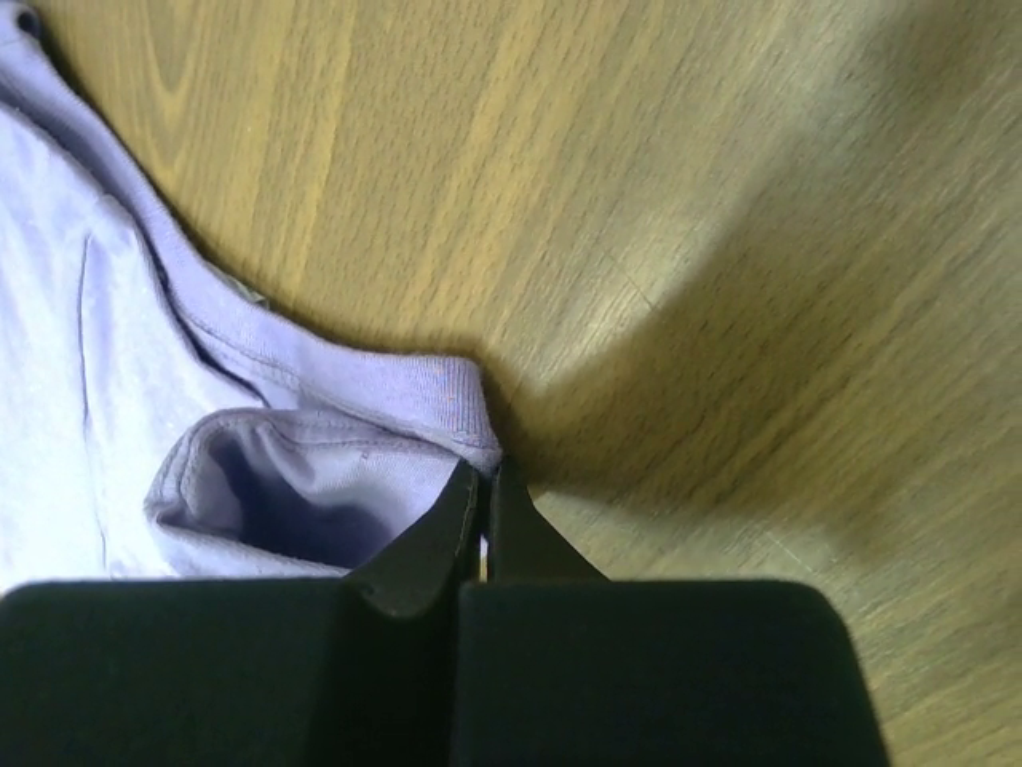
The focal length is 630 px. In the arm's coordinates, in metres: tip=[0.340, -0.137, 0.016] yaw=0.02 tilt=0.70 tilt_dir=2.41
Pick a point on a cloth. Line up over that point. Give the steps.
Cloth: pixel (139, 451)
Where the gripper would land: (498, 462)
Offset right in the picture ≈ -0.153 m
Offset up in the picture ≈ -0.036 m
Picture right, in the arm's axes = (cos(yaw), sin(yaw)) = (cos(0.02), sin(0.02)) = (1.000, 0.020)
Picture up, in the arm's axes = (-sin(yaw), cos(yaw)) = (-0.020, 1.000)
Move = offset right × picture right + offset up × picture up = -0.153 × (1.000, 0.020) + (-0.036) × (-0.020, 1.000) = (-0.152, -0.039) m
New position = tip + move = (0.340, -0.137) + (-0.152, -0.039) = (0.188, -0.176) m
Length of the move = √((-0.152)² + (-0.039)²) = 0.157 m
Lined up before the move (within 0.02 m)? 0.157 ≥ 0.02, so no
